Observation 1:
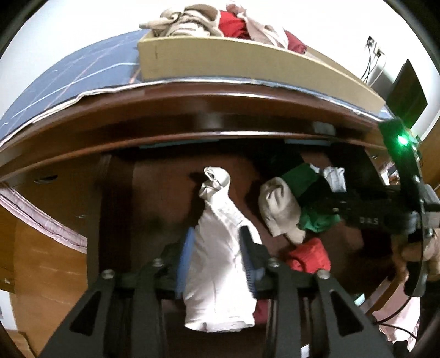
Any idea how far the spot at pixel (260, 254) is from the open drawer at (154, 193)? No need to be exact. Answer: 18 cm.
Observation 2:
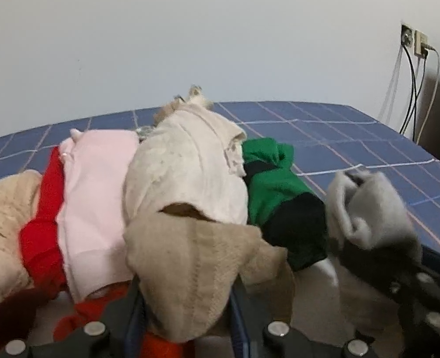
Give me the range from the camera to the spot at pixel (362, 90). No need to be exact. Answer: 67 cm.
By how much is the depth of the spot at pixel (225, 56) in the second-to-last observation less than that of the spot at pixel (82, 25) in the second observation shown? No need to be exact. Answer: 31 cm.
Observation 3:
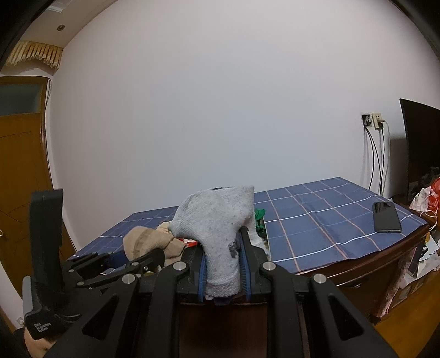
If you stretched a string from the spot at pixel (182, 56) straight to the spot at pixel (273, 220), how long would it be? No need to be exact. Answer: 86 cm.
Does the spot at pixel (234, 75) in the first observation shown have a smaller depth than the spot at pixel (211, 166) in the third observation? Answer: Yes.
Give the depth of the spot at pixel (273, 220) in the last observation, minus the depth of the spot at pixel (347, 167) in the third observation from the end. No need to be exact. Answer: 21 cm.
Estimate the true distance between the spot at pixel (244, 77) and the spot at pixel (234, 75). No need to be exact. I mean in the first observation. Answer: 1 cm.
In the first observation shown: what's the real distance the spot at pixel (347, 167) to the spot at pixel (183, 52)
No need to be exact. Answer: 33 cm.
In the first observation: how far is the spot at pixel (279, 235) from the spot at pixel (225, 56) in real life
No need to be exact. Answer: 21 cm.
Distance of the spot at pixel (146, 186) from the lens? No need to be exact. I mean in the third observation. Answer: 87 cm.
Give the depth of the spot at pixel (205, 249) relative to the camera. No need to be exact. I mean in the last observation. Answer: 10 cm.
